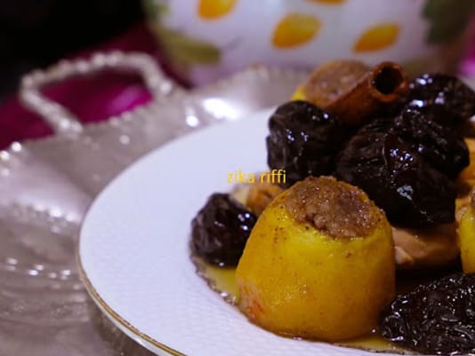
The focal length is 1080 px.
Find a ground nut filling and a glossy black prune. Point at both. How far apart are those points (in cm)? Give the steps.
Ground nut filling: at (333, 207), depth: about 36.1 cm
Glossy black prune: at (454, 316), depth: about 35.5 cm
Difference in the image plane: about 5.4 cm
Depth difference = 36.1 - 35.5 = 0.6 cm
Straight-line distance = sqrt(difference in the image plane^2 + depth difference^2) = sqrt(5.4^2 + 0.6^2) = 5.4 cm
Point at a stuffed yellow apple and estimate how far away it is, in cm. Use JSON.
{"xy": [318, 262], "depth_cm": 35.3}
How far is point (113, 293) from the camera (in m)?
0.38
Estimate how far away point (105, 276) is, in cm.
39.3
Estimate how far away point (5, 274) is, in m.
0.45
